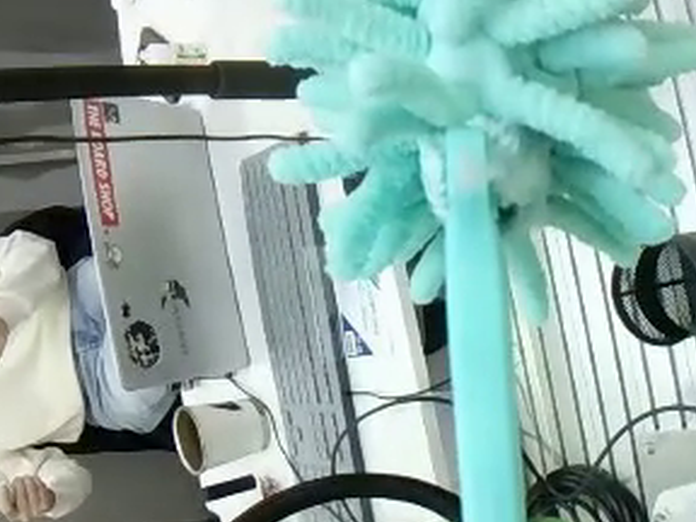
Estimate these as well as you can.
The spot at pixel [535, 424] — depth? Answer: 83.7 cm
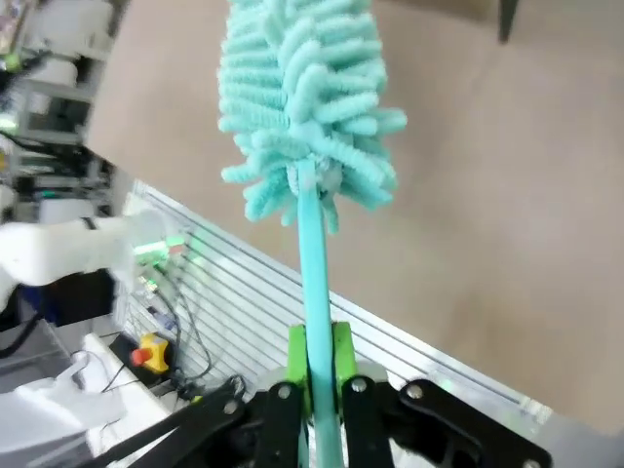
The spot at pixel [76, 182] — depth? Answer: 194.0 cm
